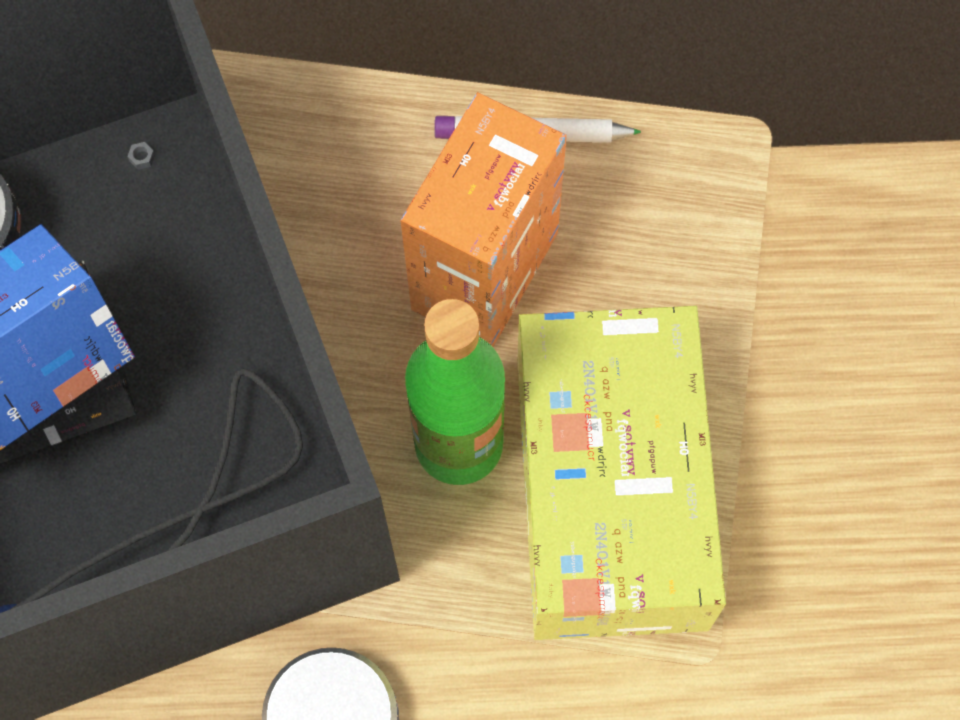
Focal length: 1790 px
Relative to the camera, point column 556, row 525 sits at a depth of 1093 mm.
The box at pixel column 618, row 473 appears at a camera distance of 1104 mm.
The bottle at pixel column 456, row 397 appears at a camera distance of 1045 mm.
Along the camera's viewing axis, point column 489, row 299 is 1135 mm out.
